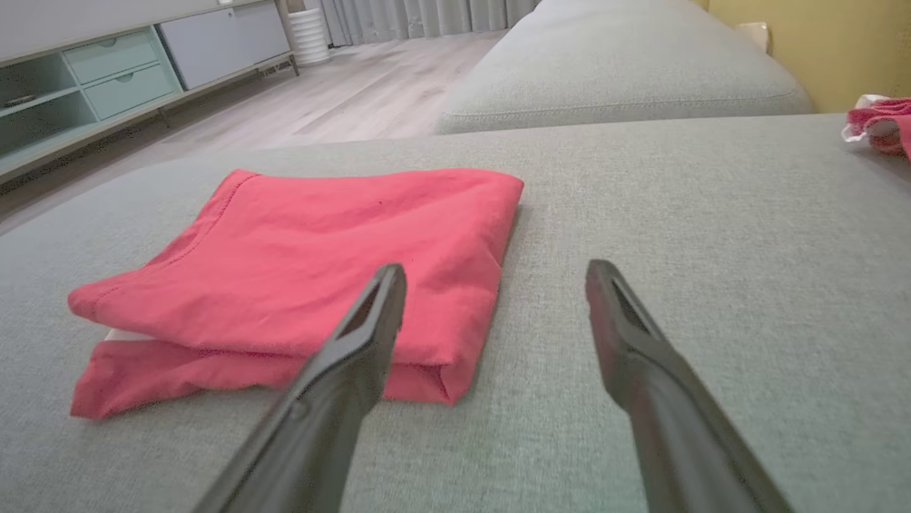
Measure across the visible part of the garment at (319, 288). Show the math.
True size: about 21.2 cm
Edges: (69, 298), (498, 281)
Apparent size = sqrt((498 - 69)^2 + (298 - 281)^2) = 429 px
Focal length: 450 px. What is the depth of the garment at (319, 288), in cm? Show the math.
Depth = focal length * true size / apparent size = 450 * 21.2 / 429 = 22.2 cm
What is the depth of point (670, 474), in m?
0.062
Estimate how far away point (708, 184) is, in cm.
29.9
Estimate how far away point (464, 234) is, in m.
0.230
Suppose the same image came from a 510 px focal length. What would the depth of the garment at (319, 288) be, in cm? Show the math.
Depth = focal length * true size / apparent size = 510 * 21.2 / 429 = 25.2 cm
